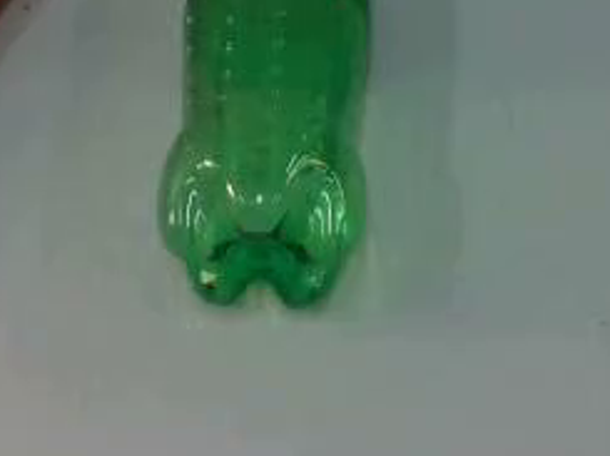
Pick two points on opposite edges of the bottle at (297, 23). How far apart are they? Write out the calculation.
Real span ≈ 5.9 cm
Edges: (186, 21), (368, 25)
Span in the image = √((368 − 186)² + (25 − 21)²) = 182 px
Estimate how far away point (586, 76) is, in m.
0.528
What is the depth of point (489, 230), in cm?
48.6
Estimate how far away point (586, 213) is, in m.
0.489
